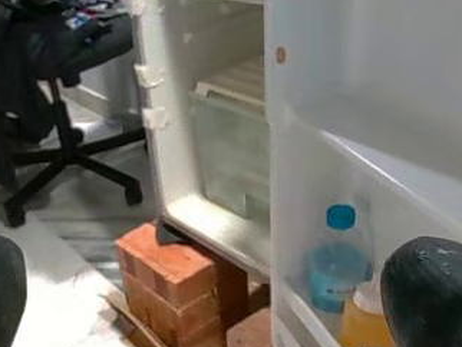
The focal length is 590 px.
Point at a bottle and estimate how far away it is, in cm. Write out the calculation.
Position in the image: (342, 258)
Edges: (309, 259), (370, 259)
Span in the image = 370 − 309 = 61 px
Physical span ≈ 6.4 cm
Distance from the camera = focal length × physical span ÷ span in the image = 590 × 6.4 ÷ 61 = 61.9 cm
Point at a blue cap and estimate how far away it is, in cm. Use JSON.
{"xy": [342, 215], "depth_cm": 57.6}
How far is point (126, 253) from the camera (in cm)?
109.2
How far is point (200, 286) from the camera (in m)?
1.023
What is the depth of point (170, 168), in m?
1.052
